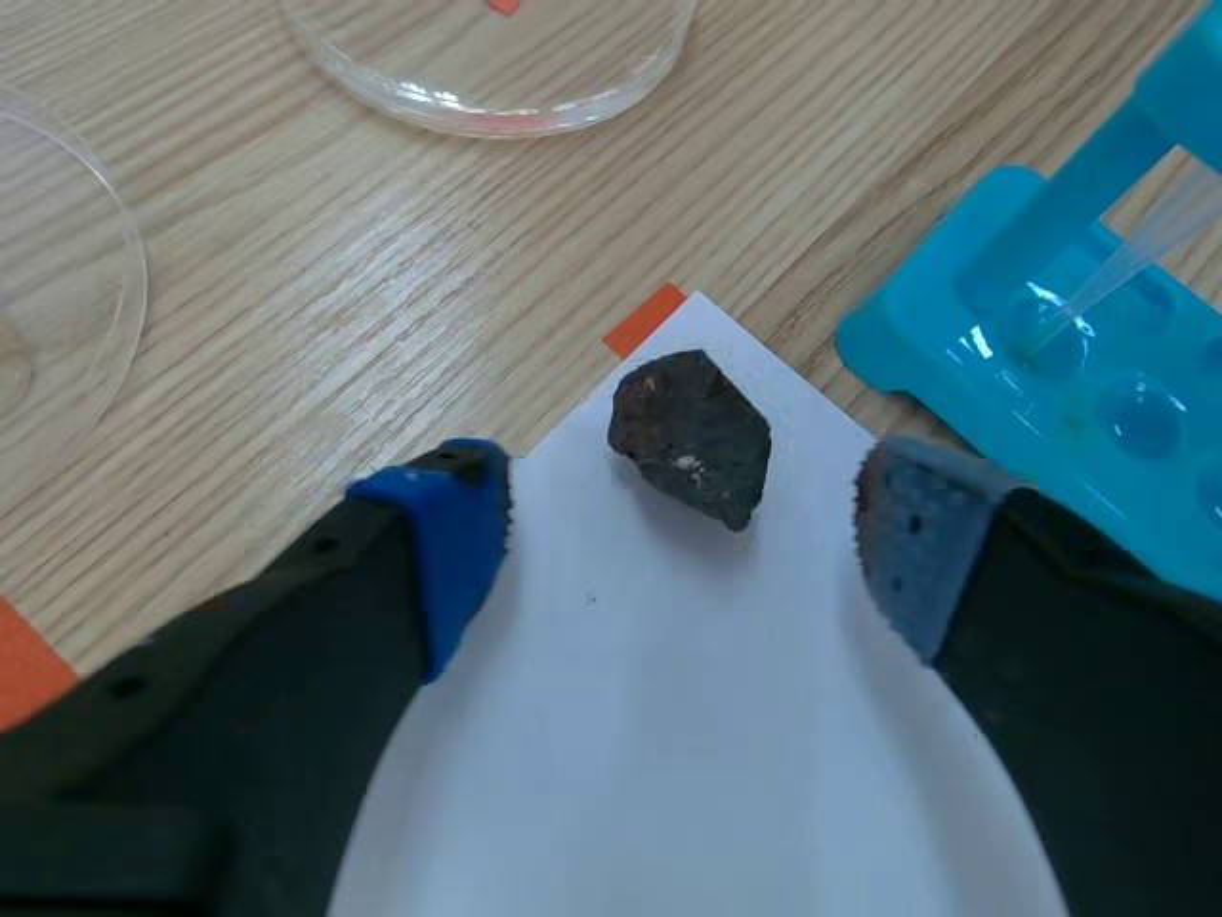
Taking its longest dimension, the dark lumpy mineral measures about 0.028 meters.
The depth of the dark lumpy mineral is 0.115 meters.
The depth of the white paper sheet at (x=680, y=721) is 0.116 meters.
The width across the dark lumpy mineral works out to 0.020 meters.
